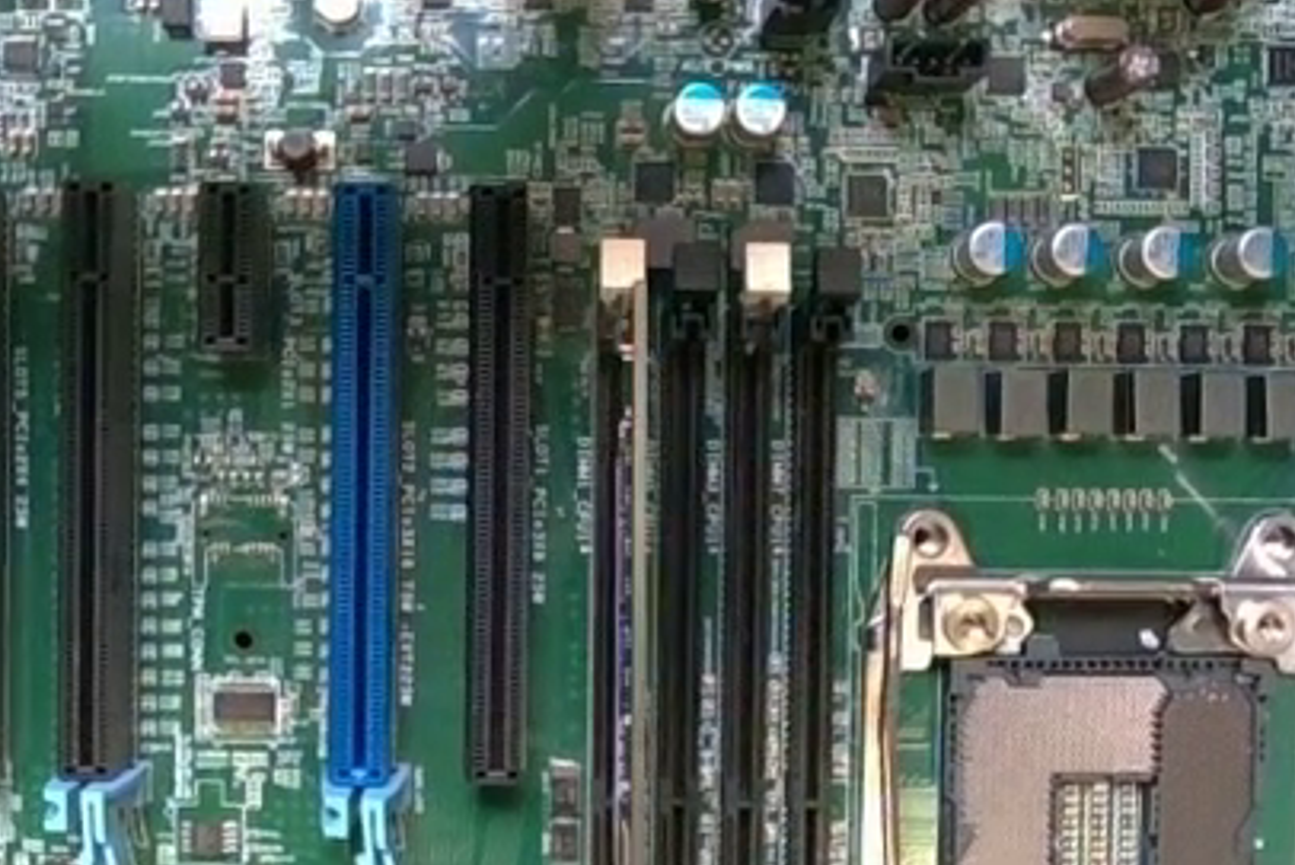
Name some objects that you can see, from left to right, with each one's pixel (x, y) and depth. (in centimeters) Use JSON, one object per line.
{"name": "black expansion slot", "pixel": [100, 362], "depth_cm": 18.7}
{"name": "black expansion slot", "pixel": [499, 244], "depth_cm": 19.0}
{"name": "cylindrical capacitor", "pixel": [1066, 253], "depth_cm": 18.9}

